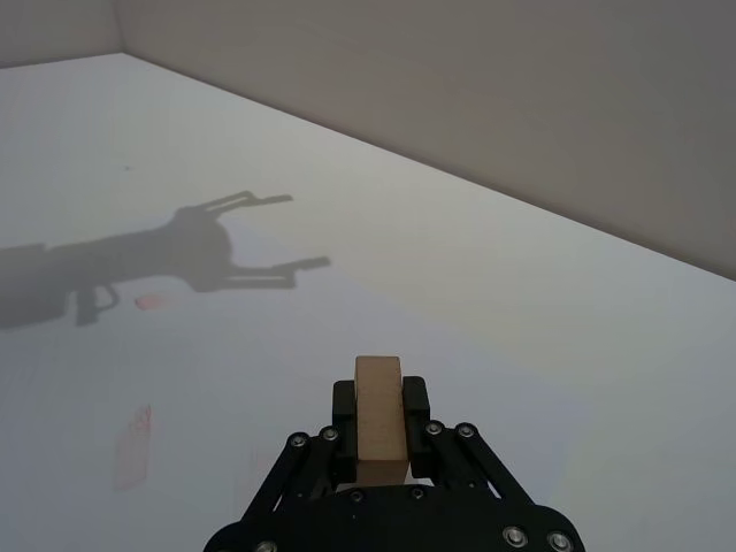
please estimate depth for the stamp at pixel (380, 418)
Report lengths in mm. 155
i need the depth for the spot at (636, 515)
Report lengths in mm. 200
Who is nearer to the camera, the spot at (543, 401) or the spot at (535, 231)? spot at (543, 401)
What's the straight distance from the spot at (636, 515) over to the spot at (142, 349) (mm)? 255
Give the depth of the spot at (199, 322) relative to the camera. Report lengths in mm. 258
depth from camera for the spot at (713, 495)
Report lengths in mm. 209
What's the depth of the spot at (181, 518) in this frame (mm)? 184
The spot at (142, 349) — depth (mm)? 242
